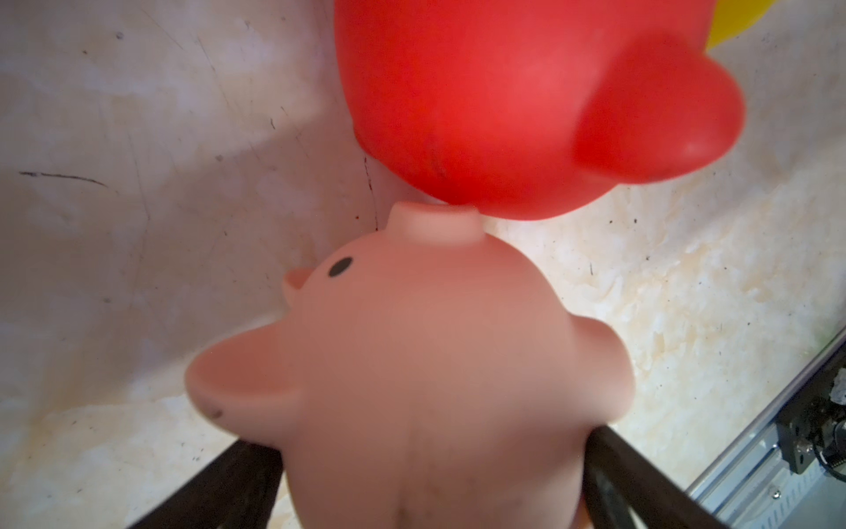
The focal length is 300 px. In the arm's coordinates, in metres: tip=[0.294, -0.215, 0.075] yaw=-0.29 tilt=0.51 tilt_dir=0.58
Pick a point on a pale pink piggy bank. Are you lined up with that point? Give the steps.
Pale pink piggy bank: pixel (427, 386)
Going straight down, the gripper lands at: (427, 429)
Error right in the picture ≈ -0.009 m
Error up in the picture ≈ 0.028 m
Picture right, in the arm's axes = (cos(yaw), sin(yaw)) = (cos(-0.29), sin(-0.29)) = (0.958, -0.286)
Picture up, in the arm's axes = (-sin(yaw), cos(yaw)) = (0.286, 0.958)
Move = error right * picture right + error up * picture up = -0.009 * (0.958, -0.286) + 0.028 * (0.286, 0.958) = (-0.001, 0.029) m
Goal = tip + move = (0.294, -0.215) + (-0.001, 0.029) = (0.293, -0.186) m
Distance to move = sqrt((-0.001)^2 + 0.029^2) = 0.029 m
Lined up (within 0.02 m)? 0.029 >= 0.02, so no
